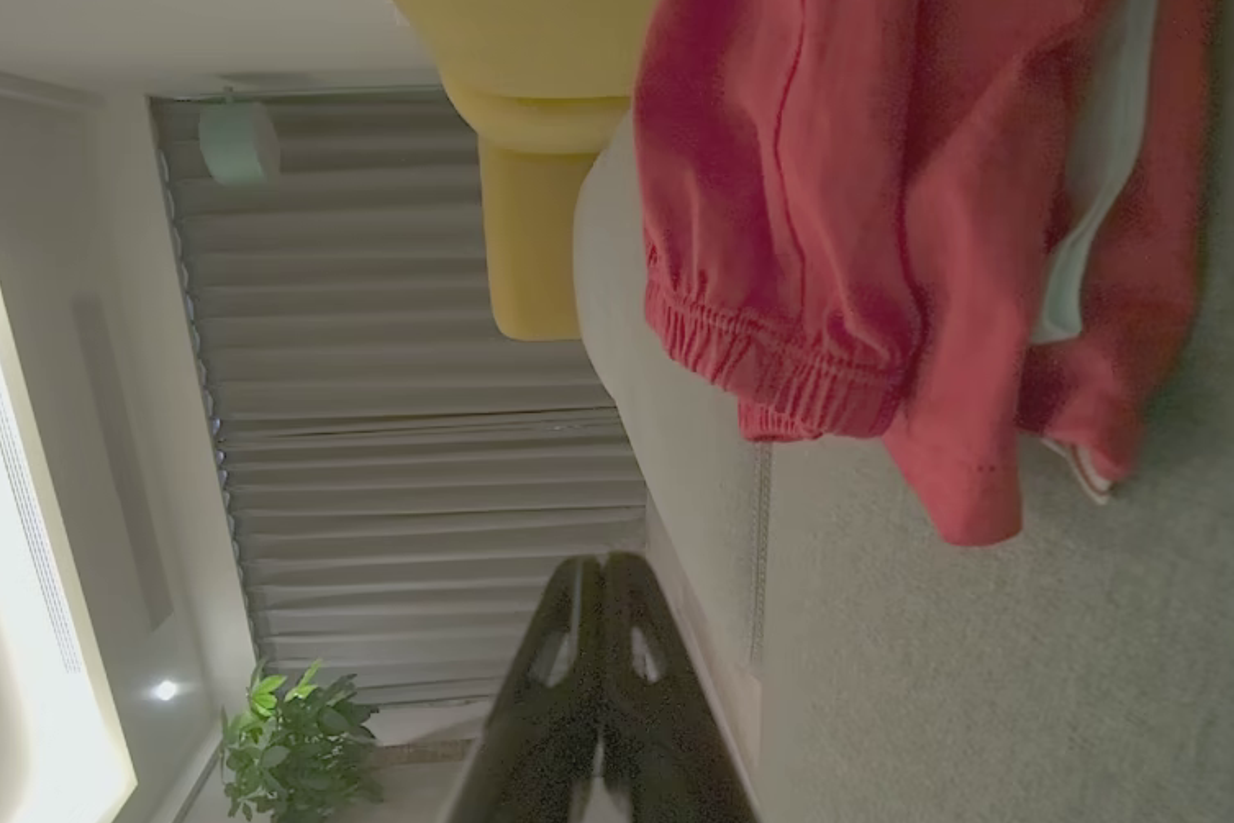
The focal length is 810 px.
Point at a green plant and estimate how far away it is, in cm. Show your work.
Location: (299, 754)
Edges: (224, 769), (374, 758)
Apparent size = √((374 − 224)² + (769 − 758)²) = 150 px
Actual size ≈ 62.7 cm
Distance from the camera = focal length × actual size ÷ apparent size = 810 × 62.7 ÷ 150 = 338.6 cm
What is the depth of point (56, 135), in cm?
310.6
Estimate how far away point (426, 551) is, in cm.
406.6
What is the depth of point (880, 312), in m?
0.166
